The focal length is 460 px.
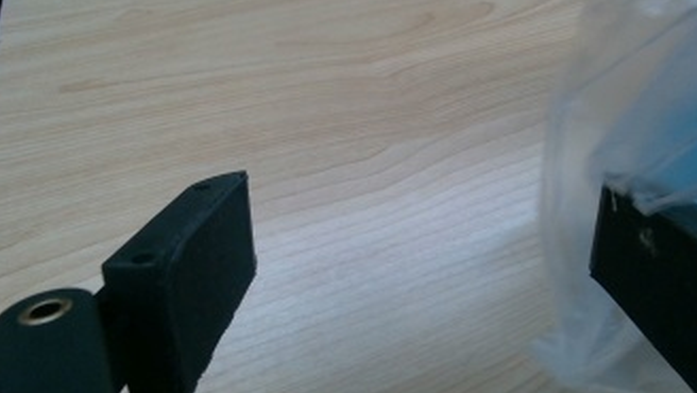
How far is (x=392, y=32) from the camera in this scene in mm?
273

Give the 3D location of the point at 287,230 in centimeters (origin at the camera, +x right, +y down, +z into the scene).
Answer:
(-2.5, 1.4, 20.0)

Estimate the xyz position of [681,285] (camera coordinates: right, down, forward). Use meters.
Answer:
(0.052, 0.014, 0.070)

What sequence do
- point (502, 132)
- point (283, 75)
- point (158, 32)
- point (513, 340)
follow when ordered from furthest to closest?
1. point (158, 32)
2. point (283, 75)
3. point (502, 132)
4. point (513, 340)

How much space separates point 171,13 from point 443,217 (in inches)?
8.39

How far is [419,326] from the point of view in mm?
176

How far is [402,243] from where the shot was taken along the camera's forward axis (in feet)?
0.640

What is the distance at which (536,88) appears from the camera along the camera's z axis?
0.804ft

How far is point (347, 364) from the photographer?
0.556 ft

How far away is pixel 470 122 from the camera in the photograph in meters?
0.232

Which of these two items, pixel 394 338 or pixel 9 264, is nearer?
pixel 394 338

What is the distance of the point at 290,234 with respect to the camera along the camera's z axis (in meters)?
0.199

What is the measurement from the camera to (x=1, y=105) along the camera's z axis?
24.5cm

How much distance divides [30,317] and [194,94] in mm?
199

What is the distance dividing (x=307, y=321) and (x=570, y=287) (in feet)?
0.340

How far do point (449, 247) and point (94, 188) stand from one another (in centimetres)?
16.0

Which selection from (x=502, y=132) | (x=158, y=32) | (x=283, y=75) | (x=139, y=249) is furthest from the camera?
(x=158, y=32)

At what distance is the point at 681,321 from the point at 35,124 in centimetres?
27.3

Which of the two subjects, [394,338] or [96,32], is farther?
[96,32]

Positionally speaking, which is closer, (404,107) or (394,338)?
(394,338)

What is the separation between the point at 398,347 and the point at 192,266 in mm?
116

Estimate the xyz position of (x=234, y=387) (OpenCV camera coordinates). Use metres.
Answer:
(-0.039, 0.067, 0.166)

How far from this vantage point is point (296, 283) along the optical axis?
0.187 metres
